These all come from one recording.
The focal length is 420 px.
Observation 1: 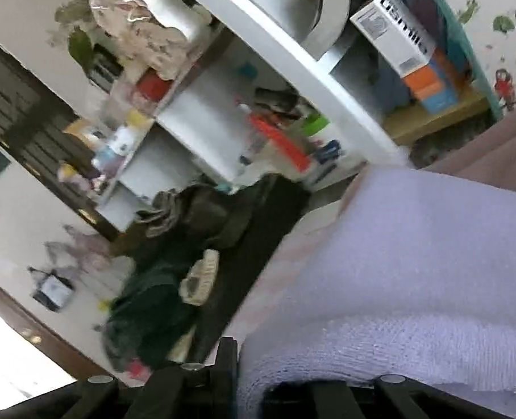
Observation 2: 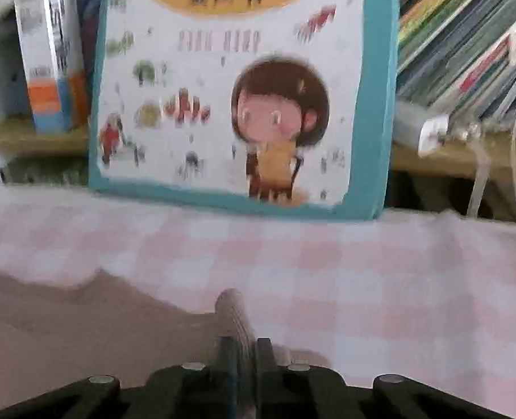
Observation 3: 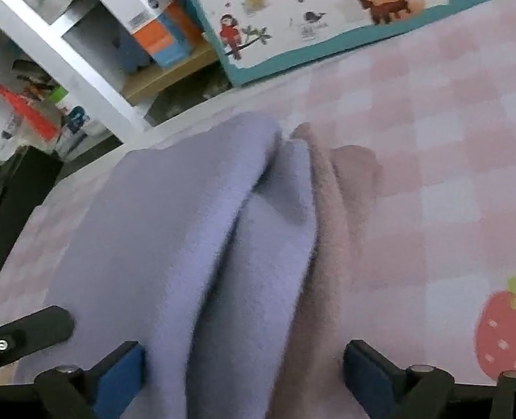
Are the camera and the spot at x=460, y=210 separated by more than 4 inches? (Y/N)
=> Y.
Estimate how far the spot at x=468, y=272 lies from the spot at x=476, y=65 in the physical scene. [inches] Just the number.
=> 5.7
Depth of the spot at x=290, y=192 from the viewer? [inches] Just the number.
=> 7.1
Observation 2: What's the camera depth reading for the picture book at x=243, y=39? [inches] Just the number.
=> 11.8
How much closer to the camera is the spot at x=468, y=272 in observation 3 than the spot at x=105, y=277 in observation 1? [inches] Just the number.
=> 96.1
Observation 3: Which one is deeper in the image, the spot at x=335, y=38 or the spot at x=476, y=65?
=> spot at x=335, y=38
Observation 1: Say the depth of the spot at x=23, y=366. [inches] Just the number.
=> 90.1
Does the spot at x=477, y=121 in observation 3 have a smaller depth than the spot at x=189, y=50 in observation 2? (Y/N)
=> Y.
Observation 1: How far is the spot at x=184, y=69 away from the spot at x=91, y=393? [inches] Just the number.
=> 26.9
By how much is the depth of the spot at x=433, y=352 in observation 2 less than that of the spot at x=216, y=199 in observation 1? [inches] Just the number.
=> 18.6
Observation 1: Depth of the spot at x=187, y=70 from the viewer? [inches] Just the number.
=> 27.4
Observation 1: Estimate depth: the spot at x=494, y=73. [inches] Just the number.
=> 13.7
